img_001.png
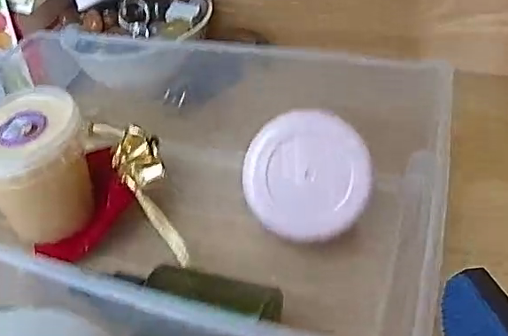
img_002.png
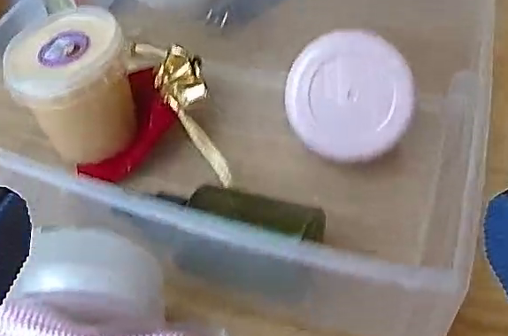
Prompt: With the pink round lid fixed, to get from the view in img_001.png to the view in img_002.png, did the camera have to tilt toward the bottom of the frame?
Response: Yes.

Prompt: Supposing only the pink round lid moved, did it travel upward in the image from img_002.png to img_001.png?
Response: No.

